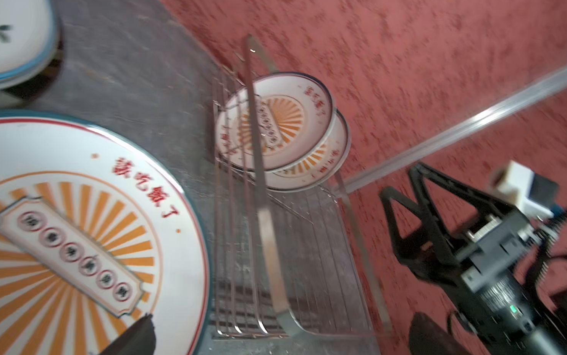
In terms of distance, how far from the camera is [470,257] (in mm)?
205

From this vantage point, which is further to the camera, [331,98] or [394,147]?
[394,147]

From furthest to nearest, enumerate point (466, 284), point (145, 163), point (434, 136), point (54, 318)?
1. point (434, 136)
2. point (145, 163)
3. point (466, 284)
4. point (54, 318)

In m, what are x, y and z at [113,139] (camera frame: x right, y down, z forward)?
(-0.140, -0.029, 0.212)

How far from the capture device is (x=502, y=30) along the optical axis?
60.5 cm

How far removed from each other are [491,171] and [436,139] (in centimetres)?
17.6

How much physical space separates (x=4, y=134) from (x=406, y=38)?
669mm

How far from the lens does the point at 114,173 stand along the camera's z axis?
21.0 cm

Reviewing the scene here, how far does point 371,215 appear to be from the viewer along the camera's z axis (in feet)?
2.928

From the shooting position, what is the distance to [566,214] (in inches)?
9.43

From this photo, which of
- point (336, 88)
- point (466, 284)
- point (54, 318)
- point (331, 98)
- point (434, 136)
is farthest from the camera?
point (434, 136)

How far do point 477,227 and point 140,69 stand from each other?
39.6 cm

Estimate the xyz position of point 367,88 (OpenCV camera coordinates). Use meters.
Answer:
(0.217, -0.215, 0.670)

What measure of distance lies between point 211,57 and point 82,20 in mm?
260

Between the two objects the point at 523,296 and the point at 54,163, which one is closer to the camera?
the point at 54,163

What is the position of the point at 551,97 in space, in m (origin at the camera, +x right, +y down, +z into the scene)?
(0.769, -0.214, 0.748)

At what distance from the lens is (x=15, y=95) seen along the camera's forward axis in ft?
0.568

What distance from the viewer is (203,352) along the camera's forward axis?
0.786 ft

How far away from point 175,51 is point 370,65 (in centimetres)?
43.8

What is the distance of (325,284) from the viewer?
53.6 centimetres

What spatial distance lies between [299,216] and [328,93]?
0.914 ft

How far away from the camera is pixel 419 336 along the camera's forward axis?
88mm

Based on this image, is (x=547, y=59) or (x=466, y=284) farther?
(x=547, y=59)
